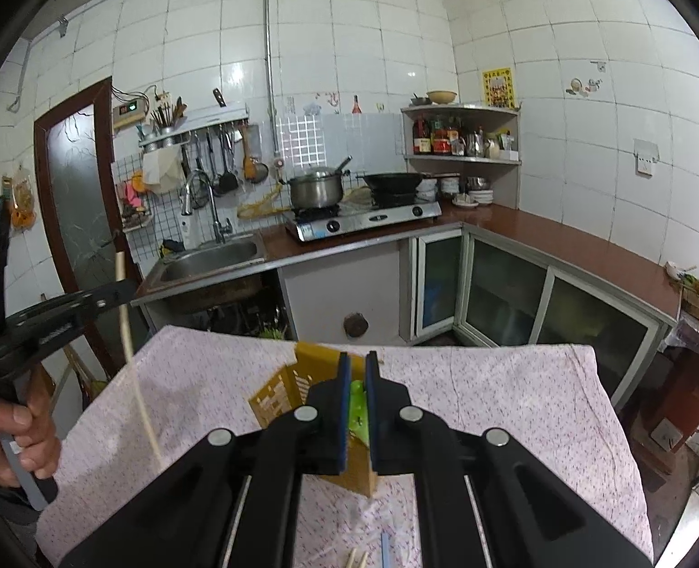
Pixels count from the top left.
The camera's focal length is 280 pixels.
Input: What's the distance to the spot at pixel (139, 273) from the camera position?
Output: 130.3 centimetres from the camera.
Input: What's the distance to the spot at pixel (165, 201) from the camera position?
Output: 123.5 centimetres from the camera.
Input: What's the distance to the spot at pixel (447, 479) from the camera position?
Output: 4.8 centimetres from the camera.
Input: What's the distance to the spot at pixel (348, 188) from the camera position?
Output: 160.7 centimetres from the camera.
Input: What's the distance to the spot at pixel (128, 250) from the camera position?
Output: 122.6 centimetres from the camera.
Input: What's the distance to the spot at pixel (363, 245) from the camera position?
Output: 113.1 centimetres from the camera.
